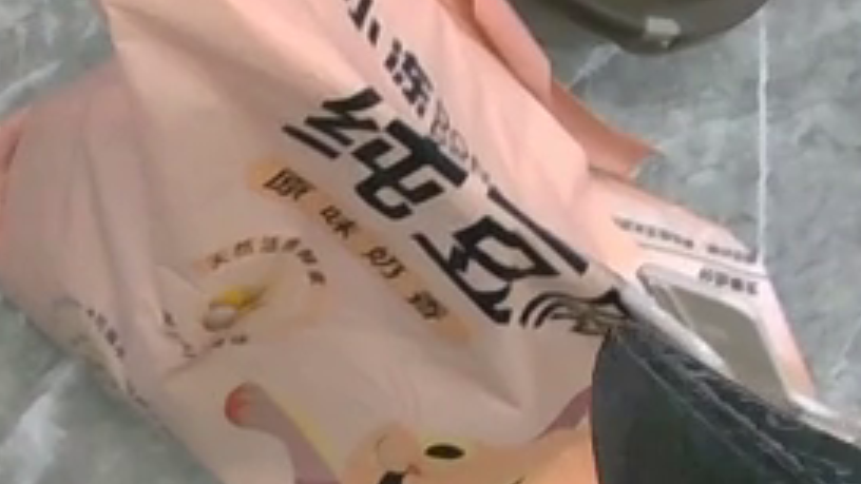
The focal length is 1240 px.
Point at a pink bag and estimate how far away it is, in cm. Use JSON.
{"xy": [327, 223], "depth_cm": 24.0}
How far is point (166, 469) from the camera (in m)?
0.363
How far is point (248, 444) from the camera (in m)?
0.293
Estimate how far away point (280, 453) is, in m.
0.293
